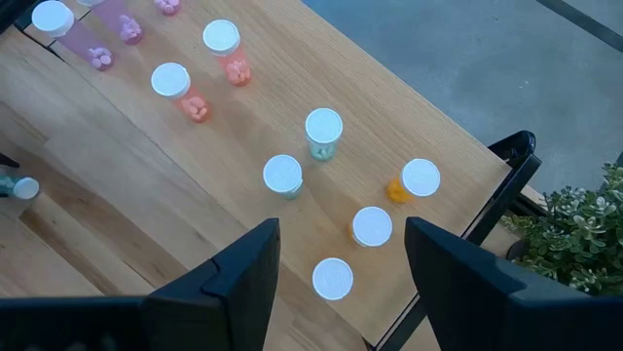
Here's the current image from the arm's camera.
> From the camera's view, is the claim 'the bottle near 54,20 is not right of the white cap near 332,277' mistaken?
no
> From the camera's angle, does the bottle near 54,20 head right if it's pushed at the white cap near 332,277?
yes
